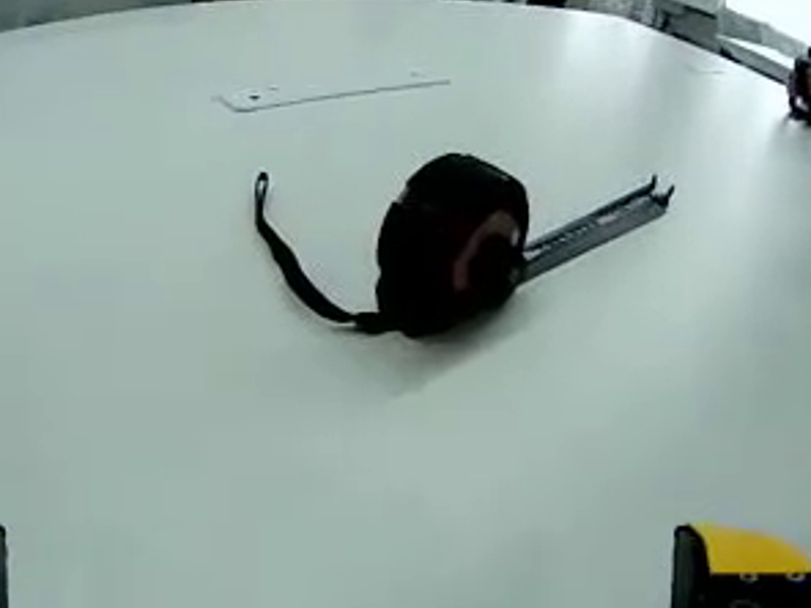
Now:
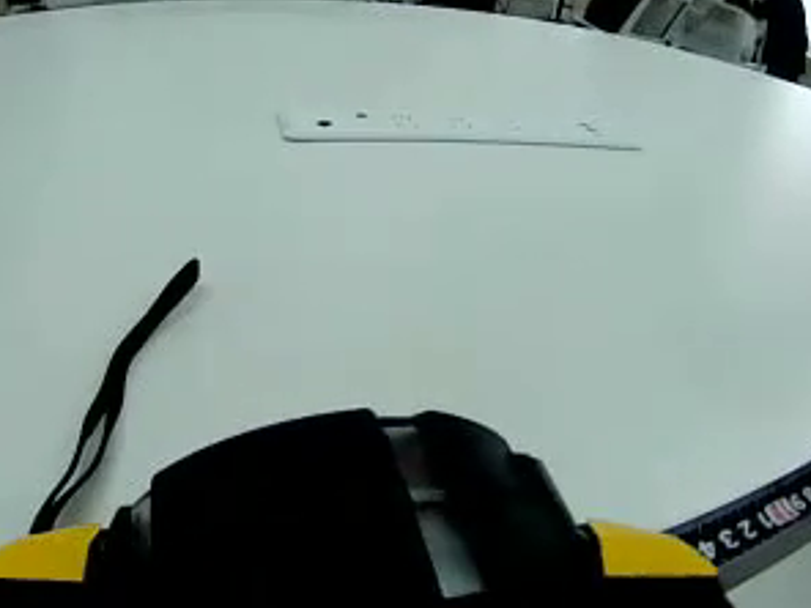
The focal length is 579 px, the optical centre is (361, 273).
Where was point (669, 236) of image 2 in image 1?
[488, 129]
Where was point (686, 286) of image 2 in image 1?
[507, 151]
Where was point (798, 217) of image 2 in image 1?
[569, 107]
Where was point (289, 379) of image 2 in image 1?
[343, 215]
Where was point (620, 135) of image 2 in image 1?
[434, 76]
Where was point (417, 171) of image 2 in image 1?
[328, 116]
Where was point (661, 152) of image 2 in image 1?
[465, 82]
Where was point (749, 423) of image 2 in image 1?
[563, 202]
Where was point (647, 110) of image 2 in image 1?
[445, 55]
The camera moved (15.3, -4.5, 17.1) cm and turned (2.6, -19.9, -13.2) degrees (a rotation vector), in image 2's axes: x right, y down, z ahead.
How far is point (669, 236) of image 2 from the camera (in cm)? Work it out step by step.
In image 1: (488, 129)
Lens distortion: too large to triangulate
Depth by eye ≈ 32.0 cm
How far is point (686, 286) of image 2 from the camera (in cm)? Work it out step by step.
In image 1: (507, 151)
Lens distortion: too large to triangulate
Depth by eye ≈ 27.7 cm
